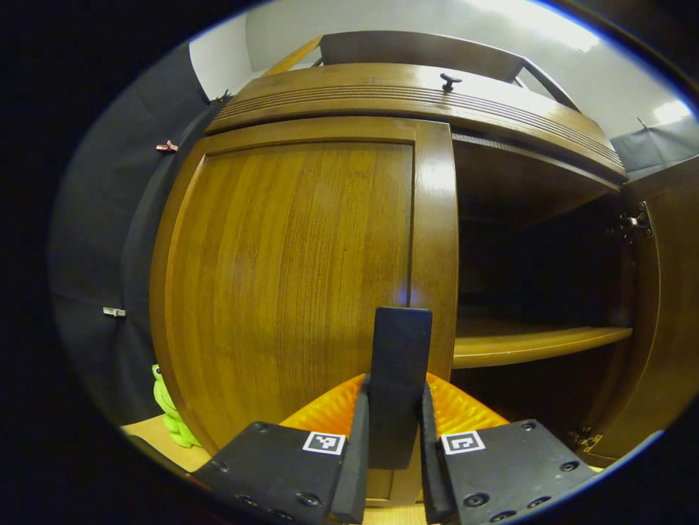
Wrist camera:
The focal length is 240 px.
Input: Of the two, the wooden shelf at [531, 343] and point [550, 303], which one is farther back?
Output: Point [550, 303].
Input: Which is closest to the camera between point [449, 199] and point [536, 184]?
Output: Point [449, 199].
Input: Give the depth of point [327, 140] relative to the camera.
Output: Approximately 7.2 inches.
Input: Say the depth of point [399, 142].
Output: Approximately 6.8 inches.
